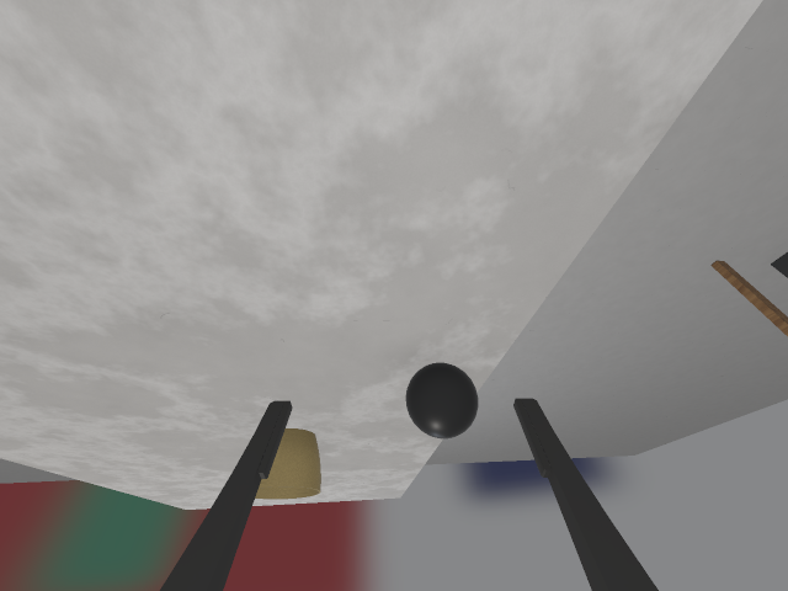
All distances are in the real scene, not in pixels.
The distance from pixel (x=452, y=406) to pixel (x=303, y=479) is 23.4 centimeters.
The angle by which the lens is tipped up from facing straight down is 49°.
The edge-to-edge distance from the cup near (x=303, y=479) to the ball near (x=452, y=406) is 18.3 centimeters.
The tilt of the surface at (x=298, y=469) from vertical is 7°.
